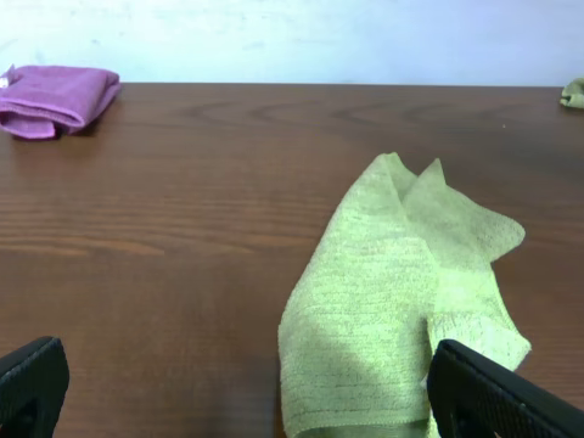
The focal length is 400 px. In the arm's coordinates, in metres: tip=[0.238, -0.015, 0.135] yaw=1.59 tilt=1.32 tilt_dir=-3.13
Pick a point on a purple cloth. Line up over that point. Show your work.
Purple cloth: pixel (49, 99)
Going straight down, the gripper lands: below the picture
Offset right in the picture ≈ -0.213 m
Offset up in the picture ≈ 0.367 m
Picture right, in the arm's axes = (cos(yaw), sin(yaw)) = (cos(1.59), sin(1.59)) = (-0.019, 1.000)
Picture up, in the arm's axes = (-sin(yaw), cos(yaw)) = (-1.000, -0.019)
Move = offset right × picture right + offset up × picture up = -0.213 × (-0.019, 1.000) + 0.367 × (-1.000, -0.019) = (-0.363, -0.220) m
New position = tip + move = (0.238, -0.015) + (-0.363, -0.220) = (-0.125, -0.235) m
Distance to move = √((-0.363)² + (-0.220)²) = 0.424 m
Already lined up (within 0.02 m)? 0.424 ≥ 0.02, so no
